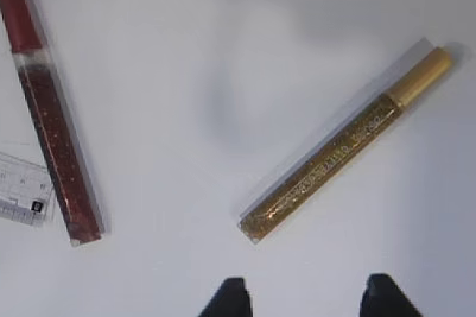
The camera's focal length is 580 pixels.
Query: If x runs from the photo's left edge rightward, is the gold glitter glue pen at (372, 121)'s x minus the red glitter glue pen at (35, 65)'s x positive? Answer in JSON.
Result: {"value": "yes"}
Query: If the image centre were the origin and the x-axis pointed left, would the gold glitter glue pen at (372, 121)'s x value be negative or positive? Answer in JSON.
Result: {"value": "negative"}
Query: If a plan requires the red glitter glue pen at (35, 65) to be right of the gripper in the camera view, is that requirement met? Answer in JSON.
Result: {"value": "no"}
Query: If you index the photo as a matrix with rows counted from the top, does the gold glitter glue pen at (372, 121) sit in a later row than the red glitter glue pen at (35, 65)? Answer in JSON.
Result: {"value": "yes"}
